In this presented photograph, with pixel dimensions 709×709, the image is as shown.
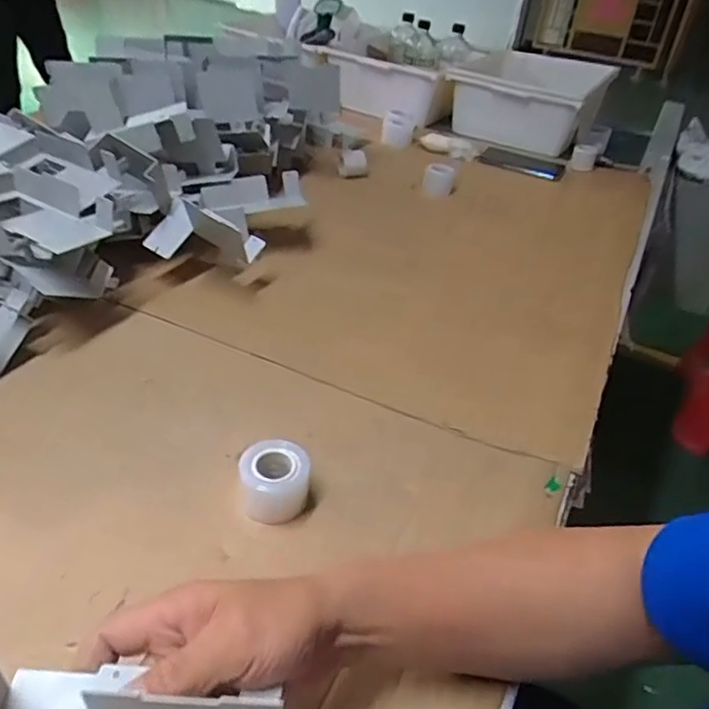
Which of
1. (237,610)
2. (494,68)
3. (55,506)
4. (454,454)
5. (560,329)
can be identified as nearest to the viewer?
(237,610)

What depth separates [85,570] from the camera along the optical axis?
0.47m

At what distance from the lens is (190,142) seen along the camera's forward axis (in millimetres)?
827

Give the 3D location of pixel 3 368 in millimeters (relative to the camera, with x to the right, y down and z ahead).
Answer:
(-360, 14, 634)

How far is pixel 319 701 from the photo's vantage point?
1.283 ft

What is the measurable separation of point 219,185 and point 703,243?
113.3 centimetres

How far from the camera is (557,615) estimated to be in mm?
387

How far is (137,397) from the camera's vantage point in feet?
2.05

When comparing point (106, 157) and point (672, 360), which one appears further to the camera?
point (672, 360)

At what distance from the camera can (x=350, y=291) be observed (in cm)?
83.7

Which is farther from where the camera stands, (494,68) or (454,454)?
(494,68)

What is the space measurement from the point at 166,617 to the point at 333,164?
0.94 m

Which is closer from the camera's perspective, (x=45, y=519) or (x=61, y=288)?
(x=45, y=519)

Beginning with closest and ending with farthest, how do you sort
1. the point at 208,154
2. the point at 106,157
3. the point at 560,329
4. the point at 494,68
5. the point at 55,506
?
the point at 55,506 < the point at 106,157 < the point at 208,154 < the point at 560,329 < the point at 494,68

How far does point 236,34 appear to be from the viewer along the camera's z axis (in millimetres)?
1425

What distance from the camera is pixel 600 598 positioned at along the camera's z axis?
389mm

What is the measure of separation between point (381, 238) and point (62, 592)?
0.70 metres

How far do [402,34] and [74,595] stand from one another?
1470 mm

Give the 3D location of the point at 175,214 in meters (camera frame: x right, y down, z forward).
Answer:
(-0.221, -0.172, 0.760)

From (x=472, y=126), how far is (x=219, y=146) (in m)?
0.62

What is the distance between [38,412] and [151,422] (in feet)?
0.35

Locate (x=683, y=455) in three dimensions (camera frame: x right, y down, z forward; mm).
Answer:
(881, 271, 1650)

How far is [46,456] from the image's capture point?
55.7cm
